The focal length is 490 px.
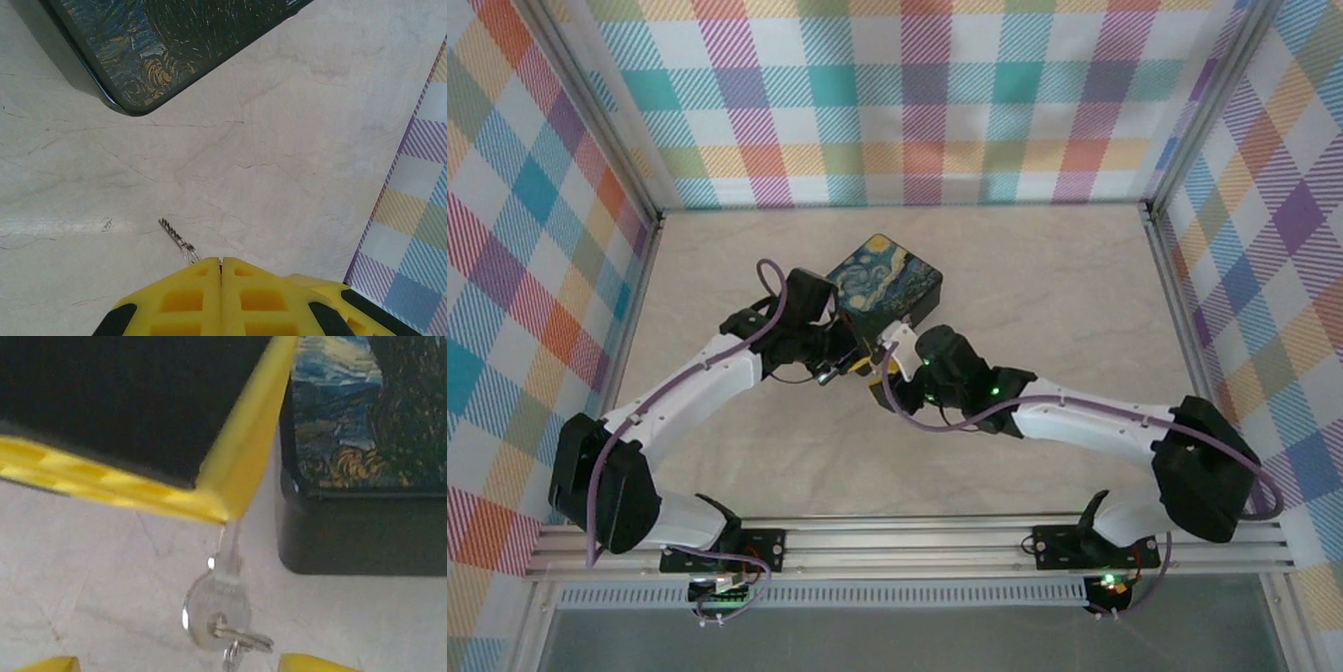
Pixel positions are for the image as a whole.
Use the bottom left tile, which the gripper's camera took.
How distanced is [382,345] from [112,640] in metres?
0.184

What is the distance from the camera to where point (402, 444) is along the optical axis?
18.4cm

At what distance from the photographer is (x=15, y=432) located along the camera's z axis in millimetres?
50

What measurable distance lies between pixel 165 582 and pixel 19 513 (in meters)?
0.100

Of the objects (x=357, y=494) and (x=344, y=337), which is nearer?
(x=357, y=494)

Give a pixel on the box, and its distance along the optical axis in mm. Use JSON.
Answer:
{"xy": [425, 359], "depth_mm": 204}

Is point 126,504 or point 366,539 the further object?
point 366,539

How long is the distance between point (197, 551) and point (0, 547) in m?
0.114

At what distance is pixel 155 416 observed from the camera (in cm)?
6.1

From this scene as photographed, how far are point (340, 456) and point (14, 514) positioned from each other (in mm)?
193

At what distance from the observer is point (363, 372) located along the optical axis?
202 mm

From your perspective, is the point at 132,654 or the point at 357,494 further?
the point at 132,654

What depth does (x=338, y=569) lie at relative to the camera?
0.792ft

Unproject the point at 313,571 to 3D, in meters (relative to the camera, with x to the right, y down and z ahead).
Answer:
(0.043, 0.033, 0.247)

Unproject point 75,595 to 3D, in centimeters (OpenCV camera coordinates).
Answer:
(-7.9, 4.9, 25.4)

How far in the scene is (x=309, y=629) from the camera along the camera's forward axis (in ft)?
0.789

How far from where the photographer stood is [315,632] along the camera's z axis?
0.787 feet

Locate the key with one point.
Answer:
(209, 606)

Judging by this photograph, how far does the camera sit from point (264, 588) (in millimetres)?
251
